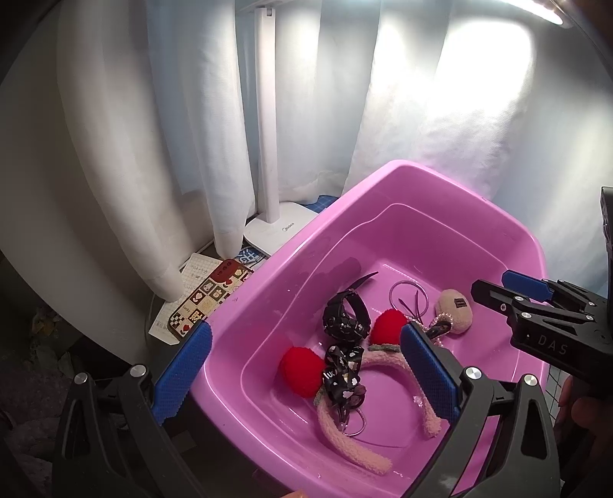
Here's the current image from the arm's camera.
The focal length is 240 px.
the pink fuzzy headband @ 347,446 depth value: 7.4 inches.
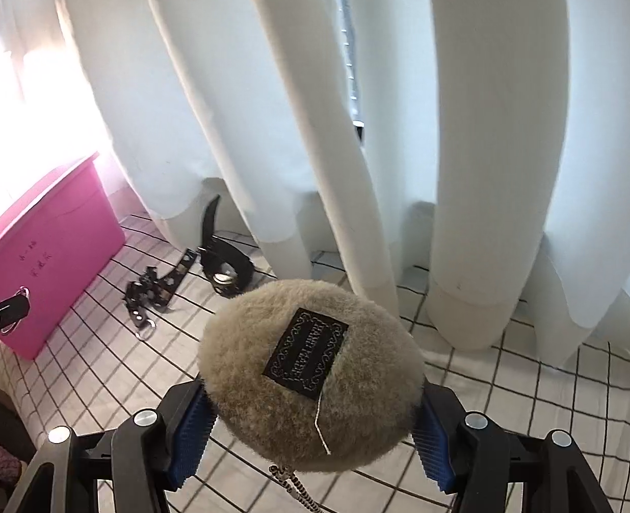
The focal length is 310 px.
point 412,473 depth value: 7.6 inches.
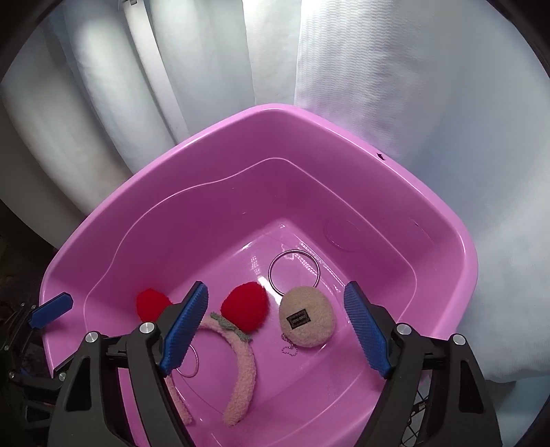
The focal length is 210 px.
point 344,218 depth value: 8.5 inches.
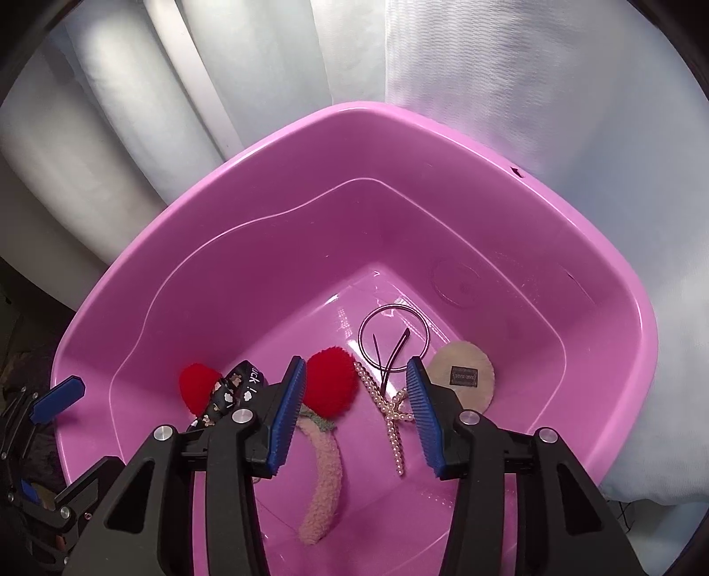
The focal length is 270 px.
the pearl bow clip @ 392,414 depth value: 8.9 inches.
